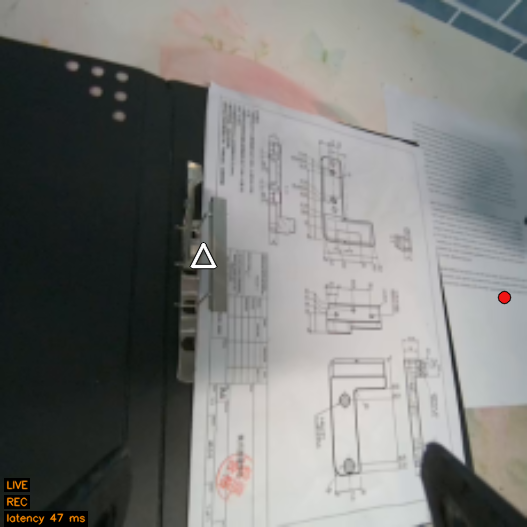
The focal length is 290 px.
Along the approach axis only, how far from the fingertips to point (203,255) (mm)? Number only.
123
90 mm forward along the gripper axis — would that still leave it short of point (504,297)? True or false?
True.
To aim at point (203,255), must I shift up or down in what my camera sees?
up
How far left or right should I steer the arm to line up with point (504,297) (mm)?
right 238
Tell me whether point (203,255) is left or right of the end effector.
left
